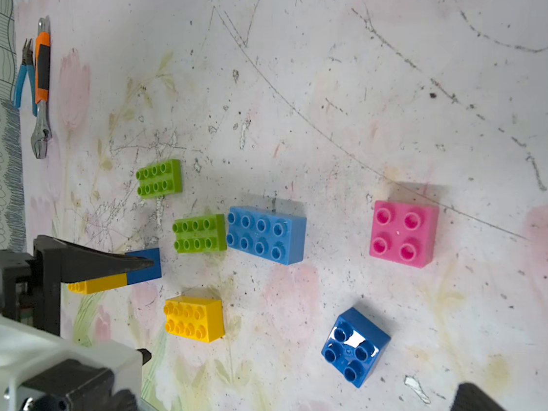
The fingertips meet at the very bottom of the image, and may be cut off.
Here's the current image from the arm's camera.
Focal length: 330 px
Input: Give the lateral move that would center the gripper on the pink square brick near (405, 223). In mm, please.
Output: Right 61 millimeters.
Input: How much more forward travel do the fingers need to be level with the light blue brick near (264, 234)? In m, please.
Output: Approx. 0.155 meters.
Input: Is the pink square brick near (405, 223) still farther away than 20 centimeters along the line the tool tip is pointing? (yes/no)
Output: No.
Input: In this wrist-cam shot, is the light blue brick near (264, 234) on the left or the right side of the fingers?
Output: Left.
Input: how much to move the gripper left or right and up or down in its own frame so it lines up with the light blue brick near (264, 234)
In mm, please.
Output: Left 22 millimeters, then down 33 millimeters.
